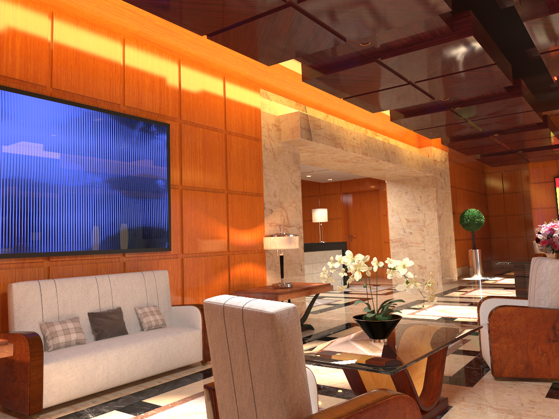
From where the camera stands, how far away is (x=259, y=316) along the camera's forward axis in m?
1.71

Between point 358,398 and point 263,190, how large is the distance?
17.6 feet

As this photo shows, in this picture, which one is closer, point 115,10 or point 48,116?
point 48,116

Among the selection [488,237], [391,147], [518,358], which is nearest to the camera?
[518,358]

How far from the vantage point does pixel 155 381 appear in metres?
4.26

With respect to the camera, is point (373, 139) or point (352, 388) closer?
point (352, 388)

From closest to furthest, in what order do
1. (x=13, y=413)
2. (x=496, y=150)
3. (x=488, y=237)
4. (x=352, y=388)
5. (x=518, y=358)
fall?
(x=352, y=388)
(x=13, y=413)
(x=518, y=358)
(x=496, y=150)
(x=488, y=237)

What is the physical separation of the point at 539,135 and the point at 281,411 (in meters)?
10.6

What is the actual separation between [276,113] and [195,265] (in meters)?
2.89

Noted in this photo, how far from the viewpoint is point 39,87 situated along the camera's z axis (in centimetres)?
442

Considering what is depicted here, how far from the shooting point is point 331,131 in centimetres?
812

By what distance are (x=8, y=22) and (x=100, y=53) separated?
2.99 ft

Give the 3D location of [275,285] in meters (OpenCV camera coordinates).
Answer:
(-0.04, 1.19, 6.05)

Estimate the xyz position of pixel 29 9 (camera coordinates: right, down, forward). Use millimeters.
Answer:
(-2270, -1648, 4397)

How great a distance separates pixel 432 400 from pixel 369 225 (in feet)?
39.3

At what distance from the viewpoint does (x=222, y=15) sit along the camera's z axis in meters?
4.47

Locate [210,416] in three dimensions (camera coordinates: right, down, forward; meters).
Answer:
(-0.30, 0.98, 2.09)

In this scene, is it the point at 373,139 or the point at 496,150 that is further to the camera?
the point at 496,150

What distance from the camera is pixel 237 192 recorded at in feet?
21.4

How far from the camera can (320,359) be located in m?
2.81

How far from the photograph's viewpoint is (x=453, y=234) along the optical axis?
13.2 metres

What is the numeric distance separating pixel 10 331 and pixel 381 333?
9.24 feet

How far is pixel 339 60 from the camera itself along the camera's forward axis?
5.95m
